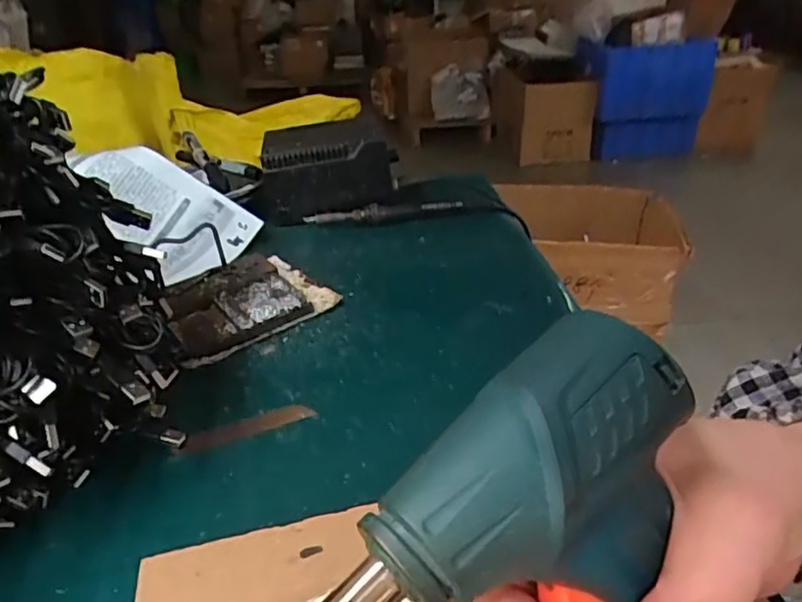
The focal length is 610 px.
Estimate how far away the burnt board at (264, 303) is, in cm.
53.2
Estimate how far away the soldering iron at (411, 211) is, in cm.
69.2
